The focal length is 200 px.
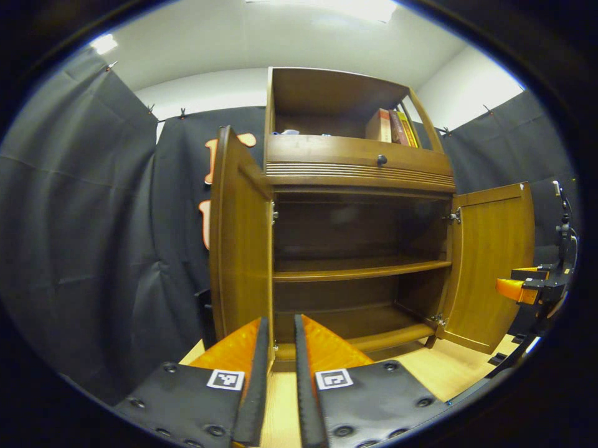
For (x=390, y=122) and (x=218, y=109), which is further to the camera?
(x=218, y=109)

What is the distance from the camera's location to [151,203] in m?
0.78

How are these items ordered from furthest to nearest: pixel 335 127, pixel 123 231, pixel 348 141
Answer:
pixel 335 127, pixel 123 231, pixel 348 141

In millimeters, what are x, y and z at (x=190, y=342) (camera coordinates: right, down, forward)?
(-582, 756, 801)

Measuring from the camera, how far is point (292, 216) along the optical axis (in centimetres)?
74.3

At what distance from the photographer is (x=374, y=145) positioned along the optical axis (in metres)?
0.46

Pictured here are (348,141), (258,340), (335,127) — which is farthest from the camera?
(335,127)

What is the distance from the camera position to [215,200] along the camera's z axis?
14.4 centimetres

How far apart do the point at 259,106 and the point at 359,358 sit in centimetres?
133.9

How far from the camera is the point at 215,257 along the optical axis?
0.459 feet

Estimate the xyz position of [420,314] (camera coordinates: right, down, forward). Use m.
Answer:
(0.473, 0.380, 0.579)

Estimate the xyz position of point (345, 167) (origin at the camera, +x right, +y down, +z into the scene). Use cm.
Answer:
(11.2, -15.2, 44.5)

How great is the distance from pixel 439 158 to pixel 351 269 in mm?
475

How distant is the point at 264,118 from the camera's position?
1.01 m

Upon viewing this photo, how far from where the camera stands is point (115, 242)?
526 millimetres

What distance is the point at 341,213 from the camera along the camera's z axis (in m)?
0.77

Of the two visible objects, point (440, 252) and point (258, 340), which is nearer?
point (258, 340)

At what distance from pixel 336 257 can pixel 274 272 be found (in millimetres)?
359

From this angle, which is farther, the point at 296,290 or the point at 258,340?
the point at 296,290

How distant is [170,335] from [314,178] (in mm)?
1037

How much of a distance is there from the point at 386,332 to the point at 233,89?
5.683 feet

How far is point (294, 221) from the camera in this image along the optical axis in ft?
2.44

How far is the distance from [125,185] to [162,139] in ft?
1.55
